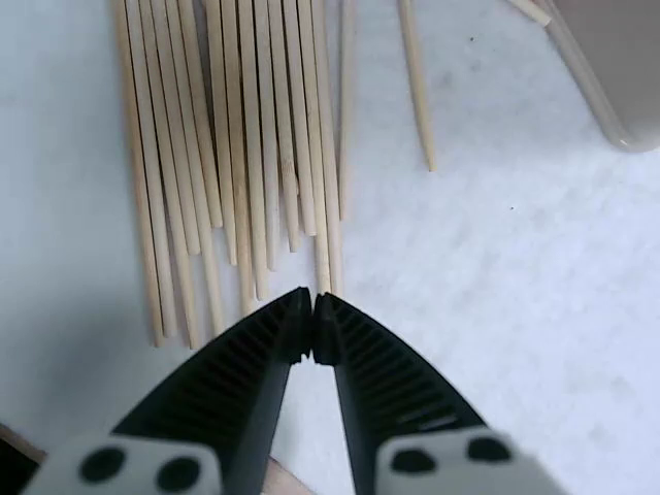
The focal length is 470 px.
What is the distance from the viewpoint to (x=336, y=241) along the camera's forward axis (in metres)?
0.20

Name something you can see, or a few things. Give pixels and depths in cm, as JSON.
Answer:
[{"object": "wooden chopsticks", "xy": [238, 155], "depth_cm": 19.9}, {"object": "table", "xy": [516, 310], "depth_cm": 21.3}]

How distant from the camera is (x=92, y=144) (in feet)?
0.65

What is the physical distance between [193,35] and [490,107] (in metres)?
0.13

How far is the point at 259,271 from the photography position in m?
0.20

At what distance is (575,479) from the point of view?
21.7cm

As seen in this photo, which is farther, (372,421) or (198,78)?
(198,78)

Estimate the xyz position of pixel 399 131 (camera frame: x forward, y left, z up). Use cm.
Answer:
(20.8, -3.4, 4.8)

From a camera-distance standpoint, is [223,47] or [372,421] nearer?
[372,421]

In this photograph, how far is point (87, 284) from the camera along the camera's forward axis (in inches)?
7.85

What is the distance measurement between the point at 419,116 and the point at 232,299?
115 mm

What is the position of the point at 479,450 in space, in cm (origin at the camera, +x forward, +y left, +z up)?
(7.6, -2.5, -3.4)

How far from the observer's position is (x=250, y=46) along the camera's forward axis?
0.20 m

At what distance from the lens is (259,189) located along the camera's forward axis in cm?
19.8

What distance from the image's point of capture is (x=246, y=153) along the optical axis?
0.666 feet

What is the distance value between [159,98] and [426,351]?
16.0cm

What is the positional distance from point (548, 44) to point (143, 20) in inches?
6.96
